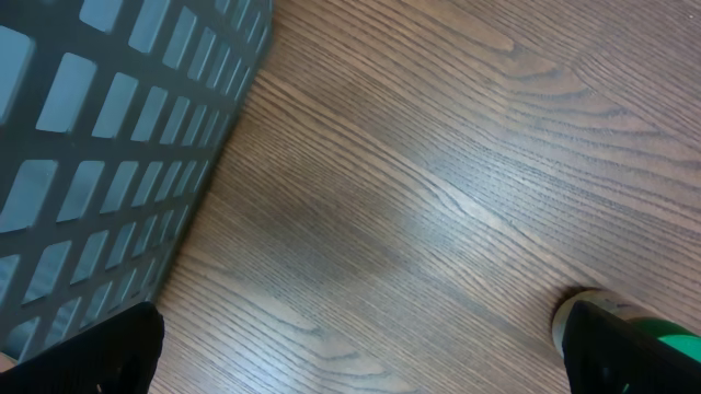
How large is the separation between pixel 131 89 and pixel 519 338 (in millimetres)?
318

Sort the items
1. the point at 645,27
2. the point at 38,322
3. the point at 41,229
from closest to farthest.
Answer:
the point at 41,229 → the point at 38,322 → the point at 645,27

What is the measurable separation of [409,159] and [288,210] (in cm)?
11.0

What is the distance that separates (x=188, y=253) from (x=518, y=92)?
1.011 feet

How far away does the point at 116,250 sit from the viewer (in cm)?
18.6

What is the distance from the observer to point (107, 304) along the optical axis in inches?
8.03

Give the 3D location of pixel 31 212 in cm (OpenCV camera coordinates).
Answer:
(-10.7, 0.5, 11.7)

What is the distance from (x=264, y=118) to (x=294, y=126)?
0.086 ft

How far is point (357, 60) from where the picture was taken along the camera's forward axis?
0.953 ft

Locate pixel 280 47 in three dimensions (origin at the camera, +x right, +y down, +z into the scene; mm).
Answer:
(-59, -125, 294)

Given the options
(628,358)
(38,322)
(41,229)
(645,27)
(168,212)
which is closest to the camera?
(628,358)

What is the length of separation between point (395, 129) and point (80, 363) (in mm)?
257

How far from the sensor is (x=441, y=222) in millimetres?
293

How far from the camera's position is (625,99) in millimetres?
277

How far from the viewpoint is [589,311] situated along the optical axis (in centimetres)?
8.6

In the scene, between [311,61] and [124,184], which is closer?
[124,184]

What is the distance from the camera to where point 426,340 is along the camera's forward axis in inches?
11.83

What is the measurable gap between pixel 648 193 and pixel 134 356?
0.351 m

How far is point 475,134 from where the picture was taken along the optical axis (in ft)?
0.942

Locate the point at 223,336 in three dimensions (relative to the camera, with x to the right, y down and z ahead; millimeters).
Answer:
(-114, 123, 314)

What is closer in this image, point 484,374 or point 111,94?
point 111,94

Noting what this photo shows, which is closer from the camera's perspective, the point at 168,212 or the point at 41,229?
the point at 41,229

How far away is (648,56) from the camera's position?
274mm
